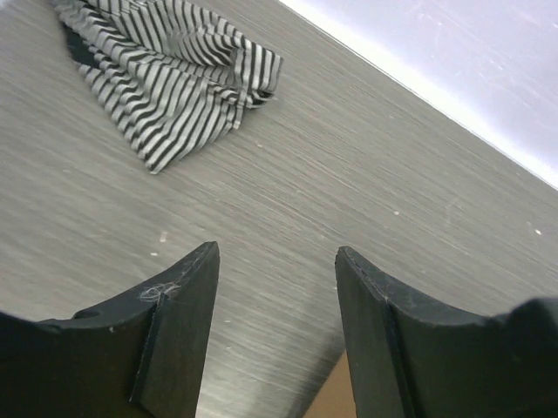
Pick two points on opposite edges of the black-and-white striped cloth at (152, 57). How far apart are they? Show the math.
True span ≈ 13.9 cm
Edge pixels: (96, 94), (218, 15)
Apparent span = √((218 - 96)² + (94 - 15)²) = 145 px
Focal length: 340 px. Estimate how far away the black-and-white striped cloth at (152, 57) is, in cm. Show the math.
Distance from the camera = focal length × true span / apparent span = 340 × 13.9 / 145 = 32.6 cm
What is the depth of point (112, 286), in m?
0.28
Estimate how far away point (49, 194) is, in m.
0.28
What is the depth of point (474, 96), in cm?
50.6
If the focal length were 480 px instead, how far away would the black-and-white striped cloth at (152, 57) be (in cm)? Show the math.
Distance from the camera = focal length × true span / apparent span = 480 × 13.9 / 145 = 46.0 cm
